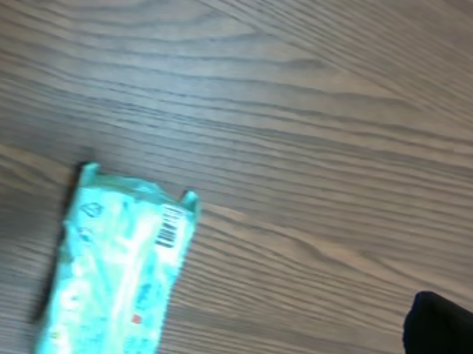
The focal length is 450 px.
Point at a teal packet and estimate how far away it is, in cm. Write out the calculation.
Position in the image: (128, 226)
Opposite edges: (57, 265), (168, 298)
Apparent span = sqrt((168 - 57)^2 + (298 - 265)^2) = 116 px
Physical span ≈ 6.8 cm
Depth = focal length * physical span / apparent span = 450 * 6.8 / 116 = 26.4 cm
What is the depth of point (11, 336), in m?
0.27
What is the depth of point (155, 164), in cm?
28.8
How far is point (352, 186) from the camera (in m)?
0.34
